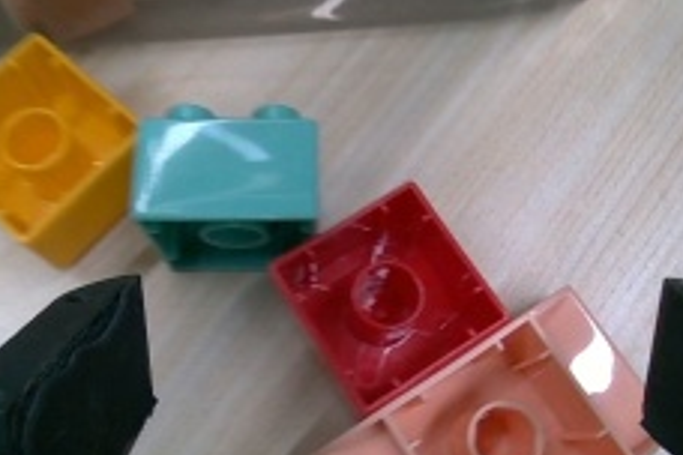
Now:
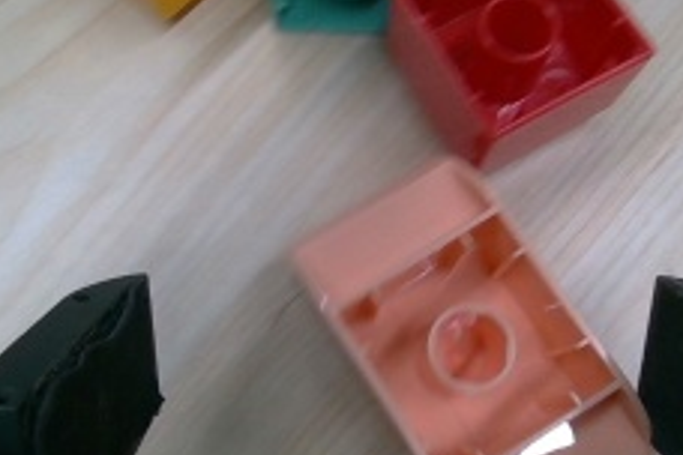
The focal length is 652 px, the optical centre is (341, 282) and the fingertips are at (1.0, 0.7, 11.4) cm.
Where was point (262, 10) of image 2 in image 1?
[156, 250]
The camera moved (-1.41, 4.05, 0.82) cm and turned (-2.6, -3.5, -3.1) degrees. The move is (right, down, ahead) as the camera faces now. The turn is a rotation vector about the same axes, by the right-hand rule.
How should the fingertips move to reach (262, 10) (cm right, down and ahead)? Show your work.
Match in image 1: (156, 250)
Lens distortion: small
Corrected for the turn = (156, 250) rotated by (2.6, 3.5, 3.1) degrees = (201, 212)
Disparity in y = 212 - 10 = 202 px
Pixels from centre = 212 - 282 = -70 px
Depth = (focal length * move down - pixels from centre * move ahead) / disparity = (652 * 4.05 - (-70) * 0.82) / 202 = (2640.6 - (-57.4)) / 202 = 2698 / 202 = 13.4 cm
Right of the camera = (x - centre x) * depth / focal length = (262 - 341) * 13.4 / 652 = -1.6 cm
Down from the camera = (y - centre y) * depth / focal length = (10 - 282) * 13.4 / 652 = -5.6 cm
From the fingertips = (right, down, depth) - fingertips = (-1.6, -5.6, 13.4) - (1.0, 0.7, 11.4) = (-2.6, -6.3, 2.0) cm
Between the fingers? no
